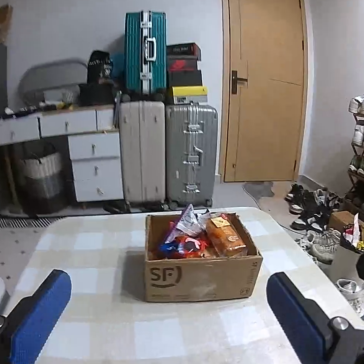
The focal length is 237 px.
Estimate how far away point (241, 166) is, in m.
2.281
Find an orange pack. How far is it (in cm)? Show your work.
Location: (225, 237)
Edge pixels: (212, 244), (237, 231)
Apparent size = √((237 − 212)² + (244 − 231)²) = 28 px
True size ≈ 5.6 cm
Distance = focal length × true size ÷ apparent size = 237 × 5.6 ÷ 28 = 47.4 cm
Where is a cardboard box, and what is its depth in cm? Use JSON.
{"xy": [202, 263], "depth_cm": 39.0}
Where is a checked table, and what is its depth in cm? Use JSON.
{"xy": [137, 347], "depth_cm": 33.2}
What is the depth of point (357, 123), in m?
1.245
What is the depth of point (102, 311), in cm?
39.9
